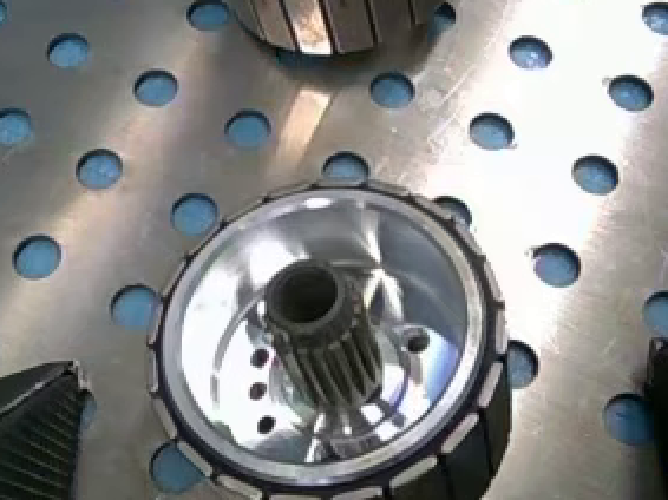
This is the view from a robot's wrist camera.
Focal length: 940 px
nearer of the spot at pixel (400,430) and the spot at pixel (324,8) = spot at pixel (400,430)
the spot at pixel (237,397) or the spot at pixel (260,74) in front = spot at pixel (237,397)
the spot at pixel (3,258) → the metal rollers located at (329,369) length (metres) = 0.06
